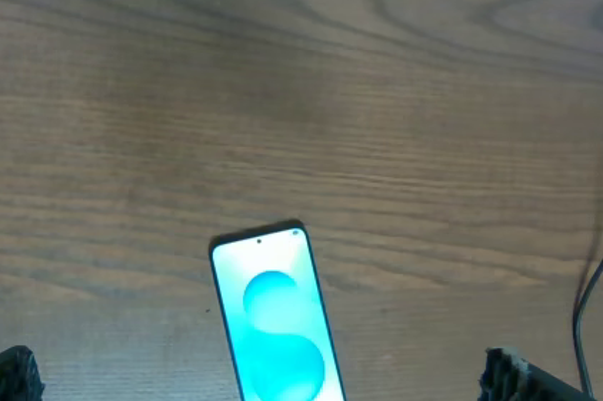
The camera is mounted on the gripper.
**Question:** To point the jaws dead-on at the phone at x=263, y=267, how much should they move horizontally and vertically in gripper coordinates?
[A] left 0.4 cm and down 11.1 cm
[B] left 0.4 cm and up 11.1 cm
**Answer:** A

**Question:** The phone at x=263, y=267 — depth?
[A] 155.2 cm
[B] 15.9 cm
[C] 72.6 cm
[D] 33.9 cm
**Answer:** D

